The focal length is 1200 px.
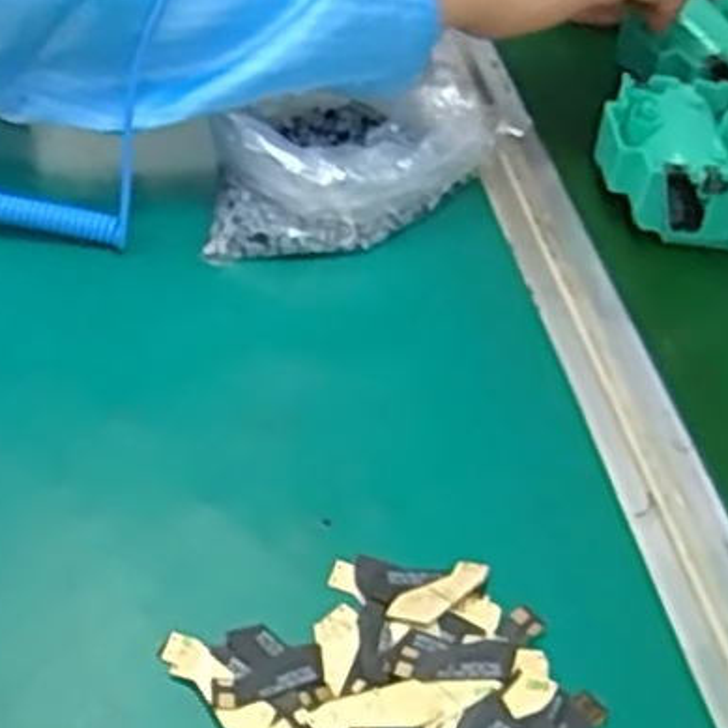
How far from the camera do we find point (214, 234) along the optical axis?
0.48 meters

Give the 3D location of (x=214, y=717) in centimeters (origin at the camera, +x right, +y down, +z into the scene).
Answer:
(-4.2, 10.0, 32.9)

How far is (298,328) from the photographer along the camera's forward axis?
47.2cm

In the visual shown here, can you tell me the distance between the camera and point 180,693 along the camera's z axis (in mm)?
335

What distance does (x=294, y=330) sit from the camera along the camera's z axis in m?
0.47

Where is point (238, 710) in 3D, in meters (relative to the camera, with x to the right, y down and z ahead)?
(-0.035, 0.098, 0.331)

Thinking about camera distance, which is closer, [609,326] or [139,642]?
[139,642]

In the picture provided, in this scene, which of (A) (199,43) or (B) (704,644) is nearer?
(B) (704,644)

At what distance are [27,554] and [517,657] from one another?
0.16 metres

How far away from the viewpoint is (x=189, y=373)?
1.460 feet

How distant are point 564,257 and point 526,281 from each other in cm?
2.5

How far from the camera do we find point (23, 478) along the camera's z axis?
1.313 ft

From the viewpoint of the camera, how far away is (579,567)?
39.0cm

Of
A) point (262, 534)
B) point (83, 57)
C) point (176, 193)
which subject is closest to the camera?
point (262, 534)

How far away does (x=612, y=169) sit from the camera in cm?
53.5

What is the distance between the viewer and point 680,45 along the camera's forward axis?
614 millimetres

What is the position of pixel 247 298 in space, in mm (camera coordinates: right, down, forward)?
(-47, -26, 481)

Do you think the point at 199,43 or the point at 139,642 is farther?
the point at 199,43

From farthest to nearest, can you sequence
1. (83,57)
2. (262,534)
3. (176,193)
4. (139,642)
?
(176,193) → (83,57) → (262,534) → (139,642)

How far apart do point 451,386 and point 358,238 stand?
0.269 feet

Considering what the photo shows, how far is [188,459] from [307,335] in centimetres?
8.3

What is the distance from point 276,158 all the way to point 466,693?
0.23 meters

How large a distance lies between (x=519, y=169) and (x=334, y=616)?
0.906ft
